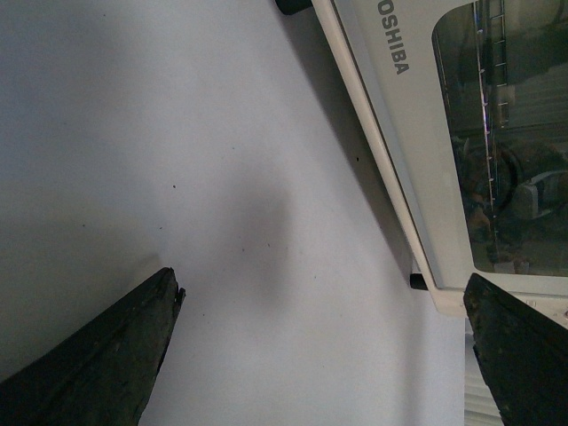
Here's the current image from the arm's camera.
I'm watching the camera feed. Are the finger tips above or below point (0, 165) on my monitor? Below
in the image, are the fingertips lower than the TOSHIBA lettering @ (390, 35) Yes
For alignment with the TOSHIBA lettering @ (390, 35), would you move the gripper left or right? Right
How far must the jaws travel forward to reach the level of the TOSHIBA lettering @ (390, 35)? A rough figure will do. Approximately 10 centimeters
